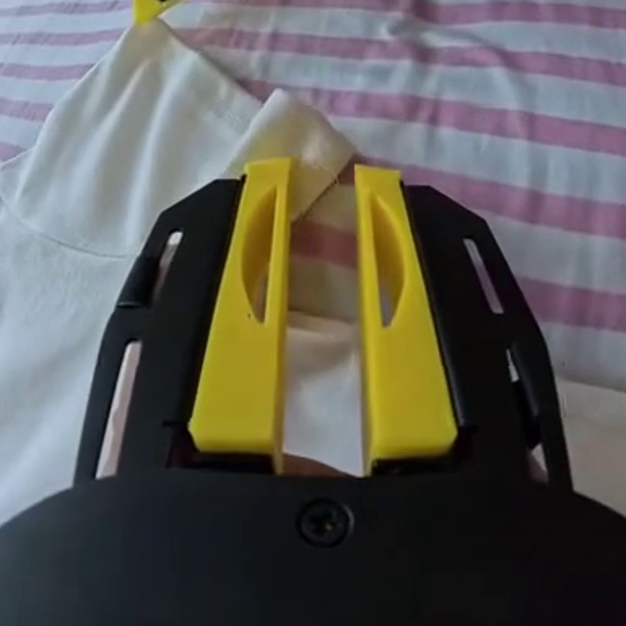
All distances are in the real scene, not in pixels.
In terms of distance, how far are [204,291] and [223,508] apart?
42 mm

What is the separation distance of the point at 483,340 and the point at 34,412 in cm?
20.7

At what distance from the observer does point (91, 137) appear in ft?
0.72

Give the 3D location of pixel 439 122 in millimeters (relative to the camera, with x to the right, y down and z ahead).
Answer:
(54, -78, 176)

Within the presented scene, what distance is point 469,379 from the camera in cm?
7.6

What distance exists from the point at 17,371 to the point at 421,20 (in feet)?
0.89

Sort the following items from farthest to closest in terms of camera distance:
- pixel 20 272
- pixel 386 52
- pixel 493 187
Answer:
pixel 20 272 > pixel 386 52 > pixel 493 187

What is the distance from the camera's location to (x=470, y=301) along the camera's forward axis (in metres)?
0.09

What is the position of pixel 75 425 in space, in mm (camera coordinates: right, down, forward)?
(-104, 55, 192)

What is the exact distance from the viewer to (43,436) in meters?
0.20

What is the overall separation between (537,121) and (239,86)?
0.456ft

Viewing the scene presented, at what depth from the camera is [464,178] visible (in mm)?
169

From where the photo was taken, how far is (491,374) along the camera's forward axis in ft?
0.25

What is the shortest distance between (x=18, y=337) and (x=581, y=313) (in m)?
0.25

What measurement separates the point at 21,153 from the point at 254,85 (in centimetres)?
17.3

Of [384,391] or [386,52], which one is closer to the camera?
[384,391]

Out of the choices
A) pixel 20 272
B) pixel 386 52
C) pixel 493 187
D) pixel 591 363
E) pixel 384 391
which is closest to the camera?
pixel 384 391

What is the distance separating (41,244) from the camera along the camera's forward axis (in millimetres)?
218

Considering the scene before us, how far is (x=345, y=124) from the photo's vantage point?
0.619 feet

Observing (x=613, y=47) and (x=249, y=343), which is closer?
(x=249, y=343)

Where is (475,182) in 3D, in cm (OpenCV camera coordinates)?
(6.4, -4.8, 16.8)

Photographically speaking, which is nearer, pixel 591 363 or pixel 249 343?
pixel 249 343

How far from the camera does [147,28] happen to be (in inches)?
8.60
